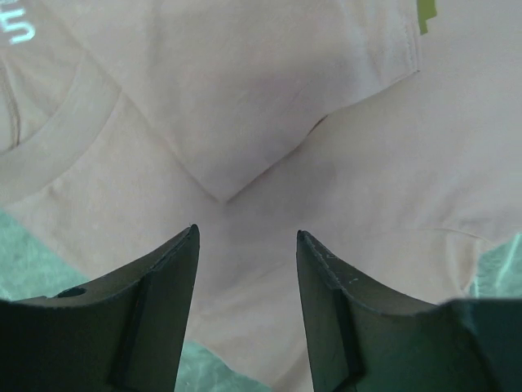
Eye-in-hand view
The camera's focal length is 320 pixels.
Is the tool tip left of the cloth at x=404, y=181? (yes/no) Yes
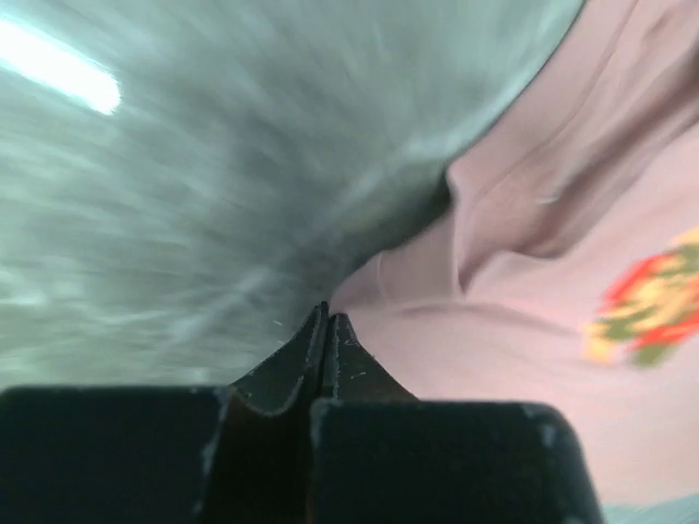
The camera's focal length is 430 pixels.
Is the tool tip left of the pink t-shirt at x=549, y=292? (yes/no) Yes
